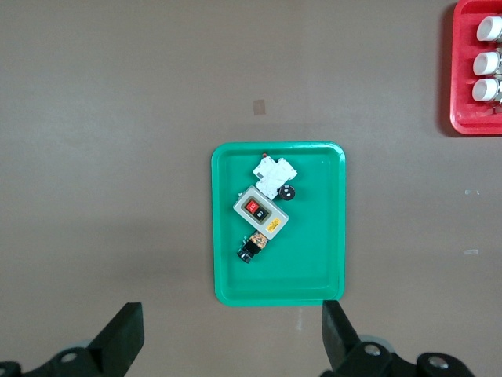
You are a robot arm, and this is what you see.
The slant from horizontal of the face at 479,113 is 3 deg.
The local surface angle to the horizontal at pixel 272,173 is 3 deg.
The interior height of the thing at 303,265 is 2.6 cm.
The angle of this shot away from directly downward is 4 deg.
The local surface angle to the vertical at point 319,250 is 89 deg.
